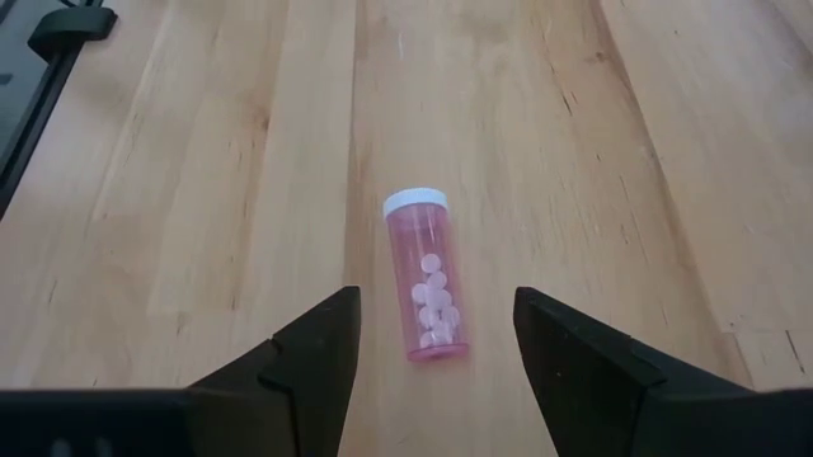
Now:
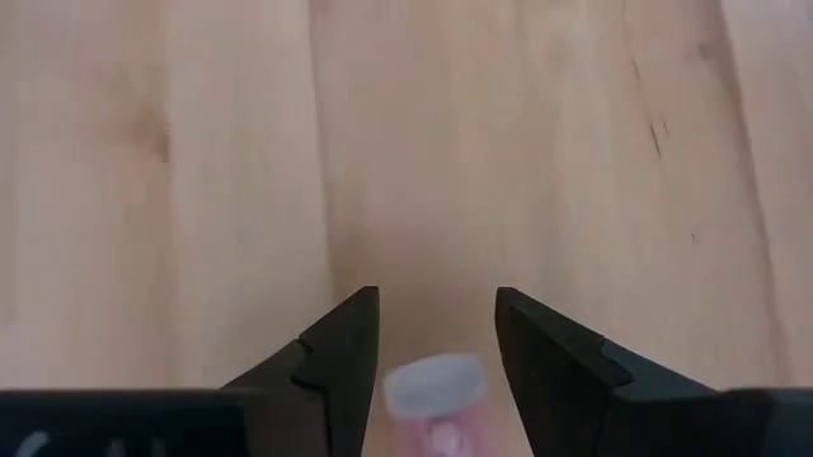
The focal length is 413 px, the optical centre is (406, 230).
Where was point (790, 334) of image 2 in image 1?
[685, 221]
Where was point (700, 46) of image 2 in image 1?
[597, 54]
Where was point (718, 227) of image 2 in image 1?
[618, 153]
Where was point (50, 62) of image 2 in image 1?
[219, 92]
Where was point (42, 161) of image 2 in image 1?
[203, 135]
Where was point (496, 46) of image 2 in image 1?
[460, 65]
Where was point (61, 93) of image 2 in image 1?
[221, 104]
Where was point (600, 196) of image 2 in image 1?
[527, 138]
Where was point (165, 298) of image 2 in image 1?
[250, 199]
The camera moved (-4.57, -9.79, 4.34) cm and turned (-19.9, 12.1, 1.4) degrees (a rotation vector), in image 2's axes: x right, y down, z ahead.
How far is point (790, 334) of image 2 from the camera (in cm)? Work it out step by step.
Same point in image 1: (685, 221)
Lens distortion: small
With the camera's turn undone = (685, 221) rotated by (19.9, -12.1, -1.4) degrees = (584, 74)
Disparity in y = 74 - 334 = -260 px
Pixels from centre = 74 - 230 = -156 px
Depth = (focal length · move down - pixels from centre · move ahead) / disparity = (413 · (-9.79) - (-156) · 4.34) / (-260) = (-4043.27 - (-677.04)) / (-260) = -3366.23 / (-260) = 12.9 cm
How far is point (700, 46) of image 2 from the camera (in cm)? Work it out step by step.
Same point in image 1: (597, 54)
Lens distortion: small
With the camera's turn undone = (597, 54) rotated by (19.9, -12.1, -1.4) degrees = (524, -134)
Disparity in y = -134 - 46 = -180 px
Pixels from centre = -134 - 230 = -364 px
Depth = (focal length · move down - pixels from centre · move ahead) / disparity = (413 · (-9.79) - (-364) · 4.34) / (-180) = (-4043.27 - (-1579.76)) / (-180) = -2463.51 / (-180) = 13.7 cm
